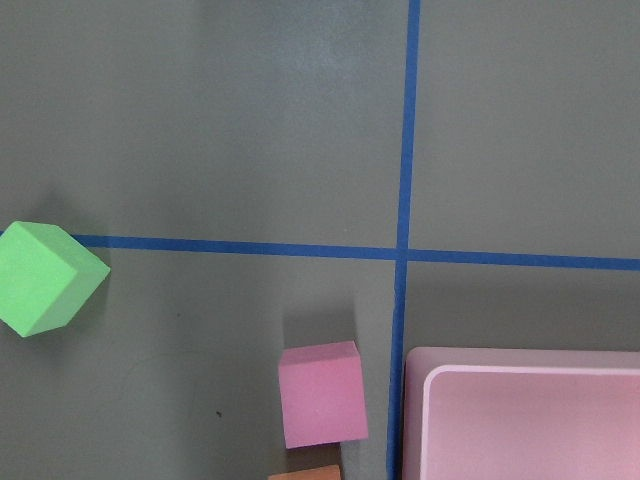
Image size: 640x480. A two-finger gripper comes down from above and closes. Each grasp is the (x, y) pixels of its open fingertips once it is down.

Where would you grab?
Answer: [[270, 394], [374, 383]]

